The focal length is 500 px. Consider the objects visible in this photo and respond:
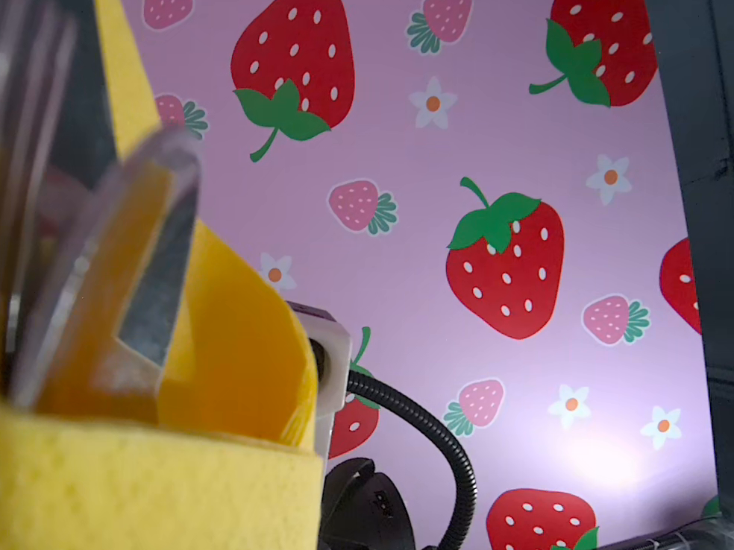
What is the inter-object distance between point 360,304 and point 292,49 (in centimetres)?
33.2

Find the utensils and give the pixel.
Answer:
[18,196]

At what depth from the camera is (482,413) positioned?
771mm

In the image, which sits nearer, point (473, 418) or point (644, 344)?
point (473, 418)

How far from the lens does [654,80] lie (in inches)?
32.57

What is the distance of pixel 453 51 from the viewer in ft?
2.505

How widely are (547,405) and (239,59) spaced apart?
62.7 cm

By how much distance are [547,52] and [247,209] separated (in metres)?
0.444

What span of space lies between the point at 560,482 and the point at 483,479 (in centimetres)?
11.6

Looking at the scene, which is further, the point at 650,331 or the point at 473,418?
the point at 650,331

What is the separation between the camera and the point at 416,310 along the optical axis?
74.6 centimetres

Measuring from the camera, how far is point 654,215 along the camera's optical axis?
32.51 inches

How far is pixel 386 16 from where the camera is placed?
74.3cm

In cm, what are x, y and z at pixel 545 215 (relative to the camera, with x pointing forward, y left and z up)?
(79.0, -23.1, 6.7)

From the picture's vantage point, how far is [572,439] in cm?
80.6

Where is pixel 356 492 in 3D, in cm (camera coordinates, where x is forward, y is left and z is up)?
(26.3, 0.6, -11.0)

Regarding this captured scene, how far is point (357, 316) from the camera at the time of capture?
725mm

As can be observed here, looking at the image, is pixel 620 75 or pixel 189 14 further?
pixel 620 75
